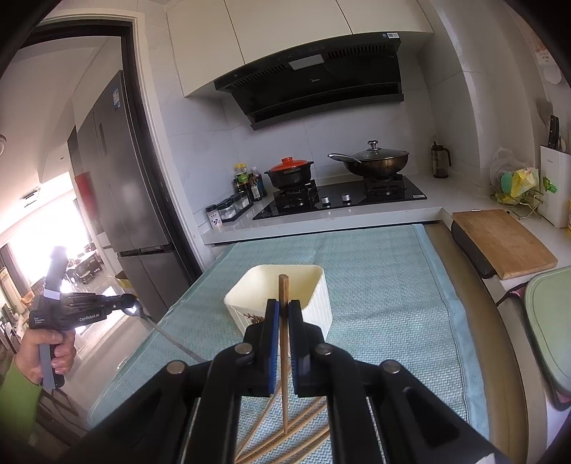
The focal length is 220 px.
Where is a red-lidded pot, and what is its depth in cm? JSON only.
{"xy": [294, 173], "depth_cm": 98.5}
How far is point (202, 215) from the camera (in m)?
1.032
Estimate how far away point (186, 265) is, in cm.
106.5
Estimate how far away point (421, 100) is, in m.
0.836
